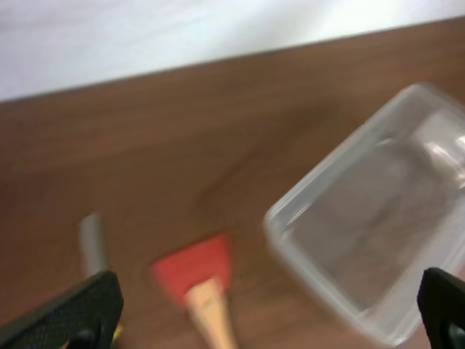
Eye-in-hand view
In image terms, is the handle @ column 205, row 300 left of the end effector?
Yes
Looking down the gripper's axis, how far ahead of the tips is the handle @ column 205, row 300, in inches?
8.0
